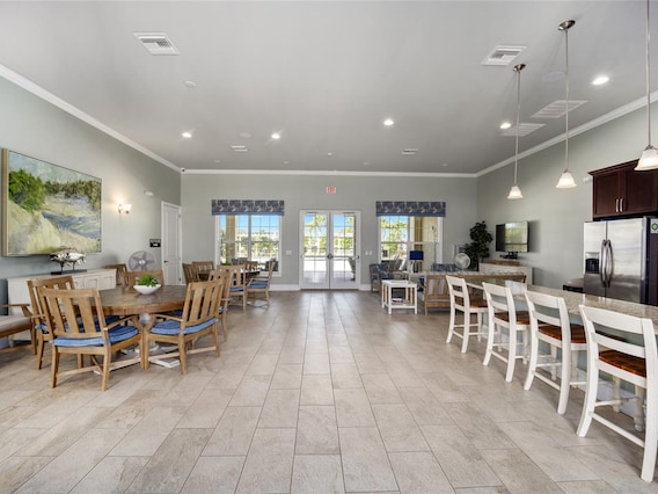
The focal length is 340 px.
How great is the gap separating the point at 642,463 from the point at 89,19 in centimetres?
523

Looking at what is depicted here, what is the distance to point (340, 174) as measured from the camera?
9212 millimetres

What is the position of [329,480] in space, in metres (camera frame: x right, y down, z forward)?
(0.00, 1.29, 1.89)

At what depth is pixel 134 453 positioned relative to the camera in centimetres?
209

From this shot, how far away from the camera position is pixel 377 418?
2.53 metres

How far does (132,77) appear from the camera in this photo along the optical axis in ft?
13.1

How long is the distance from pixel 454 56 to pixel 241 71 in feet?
7.59

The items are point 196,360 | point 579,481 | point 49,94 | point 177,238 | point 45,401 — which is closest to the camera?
point 579,481

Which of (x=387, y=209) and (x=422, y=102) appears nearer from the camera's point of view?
(x=422, y=102)

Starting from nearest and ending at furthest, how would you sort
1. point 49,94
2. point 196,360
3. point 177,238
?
point 196,360 < point 49,94 < point 177,238

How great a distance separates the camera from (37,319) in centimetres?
338

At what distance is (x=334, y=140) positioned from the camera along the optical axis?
6.42 m

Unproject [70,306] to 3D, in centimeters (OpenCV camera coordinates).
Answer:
(-212, 49, 278)

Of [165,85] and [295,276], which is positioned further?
[295,276]

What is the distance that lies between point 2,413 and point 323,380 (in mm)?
2477

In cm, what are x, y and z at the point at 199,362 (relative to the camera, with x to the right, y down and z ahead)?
(-137, 122, 361)

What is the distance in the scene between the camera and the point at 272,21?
9.89 ft

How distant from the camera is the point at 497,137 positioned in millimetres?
6192

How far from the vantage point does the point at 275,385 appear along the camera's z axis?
3066 millimetres

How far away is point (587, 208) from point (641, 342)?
3.72 meters

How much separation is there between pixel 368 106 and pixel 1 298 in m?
5.13

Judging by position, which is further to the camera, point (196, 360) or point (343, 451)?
point (196, 360)

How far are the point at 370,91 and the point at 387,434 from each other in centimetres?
383
